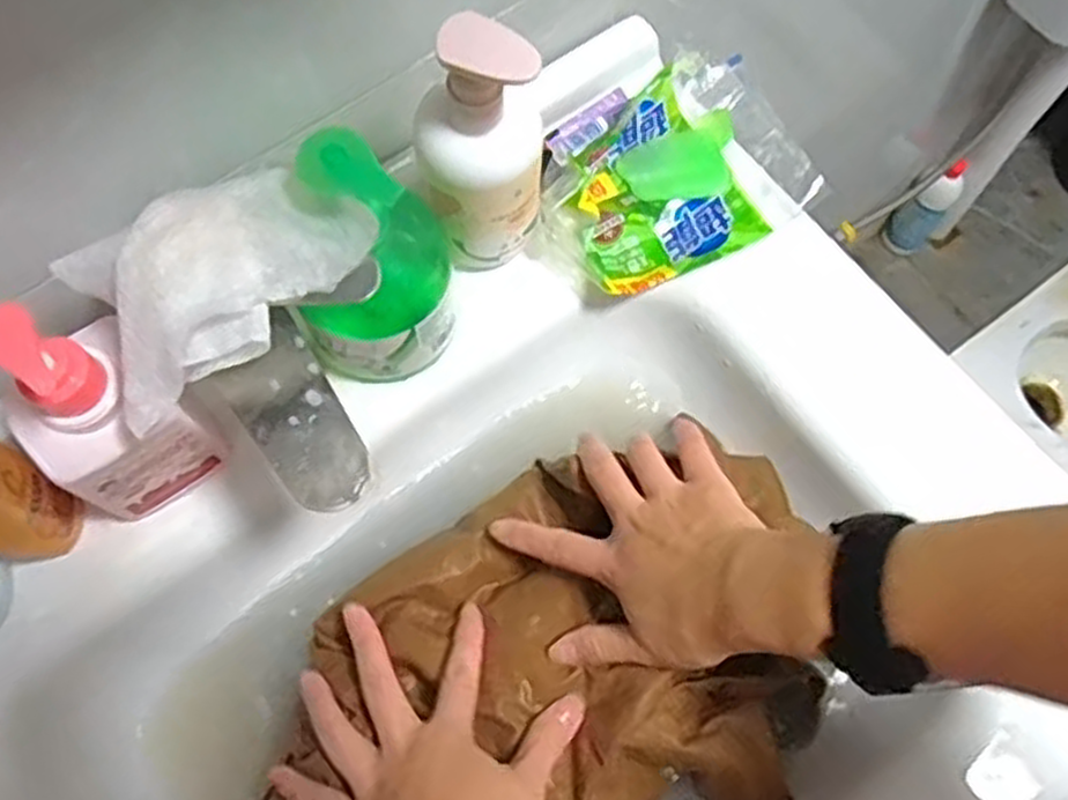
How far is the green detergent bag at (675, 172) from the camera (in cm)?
53.3
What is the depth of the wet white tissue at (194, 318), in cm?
37.2
